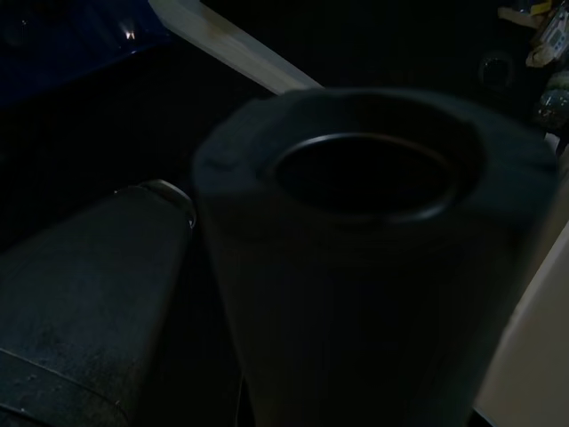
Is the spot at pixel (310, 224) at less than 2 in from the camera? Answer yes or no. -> No
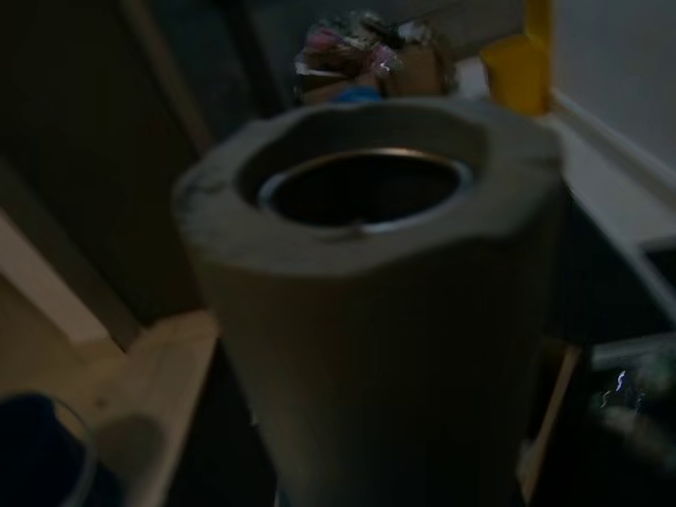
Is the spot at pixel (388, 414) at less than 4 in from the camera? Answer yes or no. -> Yes
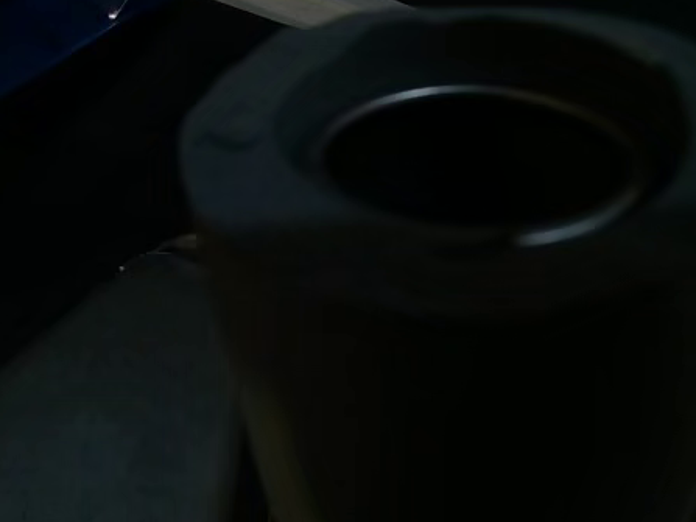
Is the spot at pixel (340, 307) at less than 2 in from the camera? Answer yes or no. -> No
